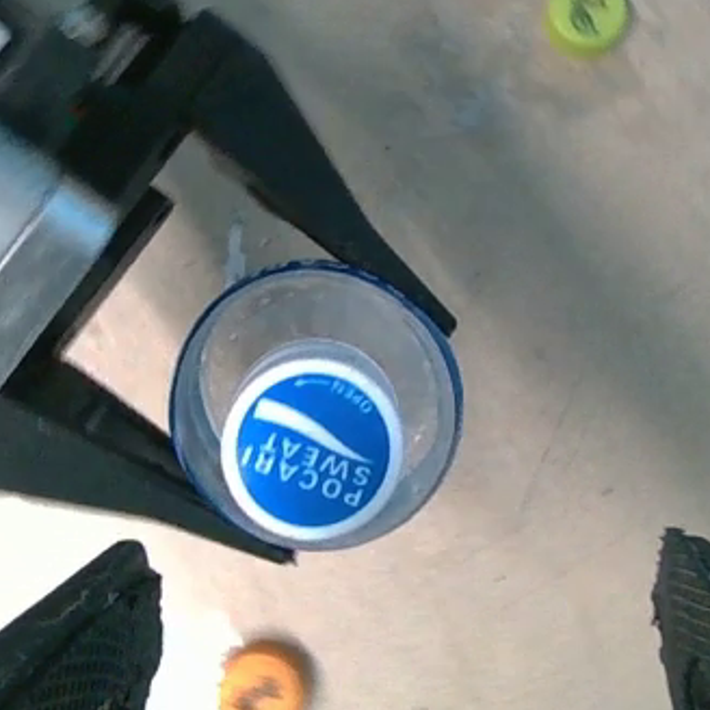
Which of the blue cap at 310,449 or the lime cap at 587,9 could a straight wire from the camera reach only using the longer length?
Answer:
the lime cap
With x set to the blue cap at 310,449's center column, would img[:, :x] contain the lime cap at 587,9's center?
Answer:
no
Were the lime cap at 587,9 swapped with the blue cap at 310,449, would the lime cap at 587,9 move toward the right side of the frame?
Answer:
no
